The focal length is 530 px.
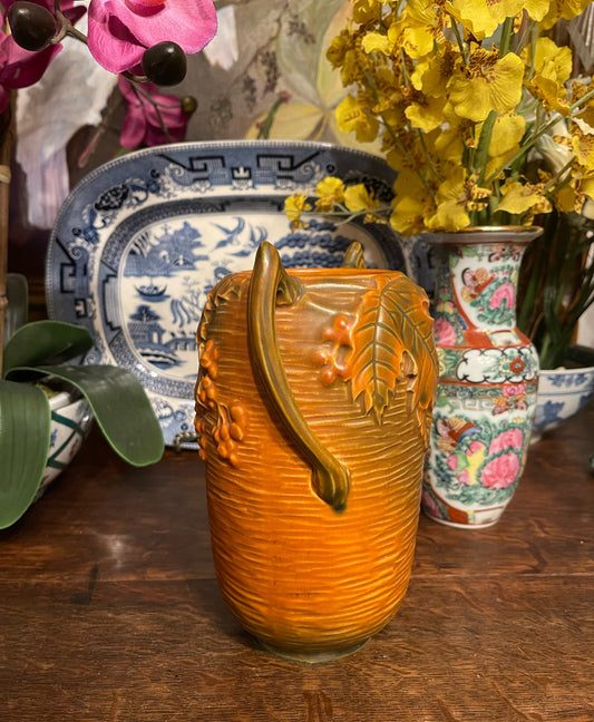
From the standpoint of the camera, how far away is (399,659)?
362 mm

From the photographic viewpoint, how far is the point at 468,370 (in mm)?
489

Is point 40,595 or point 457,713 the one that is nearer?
point 457,713

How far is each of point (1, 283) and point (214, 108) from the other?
1.30 ft

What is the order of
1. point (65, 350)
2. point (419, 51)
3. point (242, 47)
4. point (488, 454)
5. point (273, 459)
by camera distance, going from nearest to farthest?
point (273, 459)
point (419, 51)
point (488, 454)
point (65, 350)
point (242, 47)

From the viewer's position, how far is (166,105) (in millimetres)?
699

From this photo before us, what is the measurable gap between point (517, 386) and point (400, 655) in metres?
0.26

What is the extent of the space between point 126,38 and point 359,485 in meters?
0.36

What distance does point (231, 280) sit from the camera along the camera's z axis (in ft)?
1.07

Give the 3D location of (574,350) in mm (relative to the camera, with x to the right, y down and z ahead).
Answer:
(386, -15, 743)

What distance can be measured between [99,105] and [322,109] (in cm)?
31

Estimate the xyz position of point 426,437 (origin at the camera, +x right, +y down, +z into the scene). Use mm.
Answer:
(86, 51, 355)

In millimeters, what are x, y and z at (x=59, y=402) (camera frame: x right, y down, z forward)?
(-223, 39, 503)

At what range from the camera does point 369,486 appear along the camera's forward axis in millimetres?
320

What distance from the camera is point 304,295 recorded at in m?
0.30

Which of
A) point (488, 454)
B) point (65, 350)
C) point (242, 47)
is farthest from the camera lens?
point (242, 47)

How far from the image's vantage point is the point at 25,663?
13.8 inches

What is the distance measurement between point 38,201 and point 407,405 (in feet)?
2.16

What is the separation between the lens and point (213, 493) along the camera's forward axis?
0.35 metres

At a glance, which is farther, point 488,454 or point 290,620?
point 488,454

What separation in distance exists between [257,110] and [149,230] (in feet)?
0.76

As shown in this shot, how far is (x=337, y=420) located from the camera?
304mm
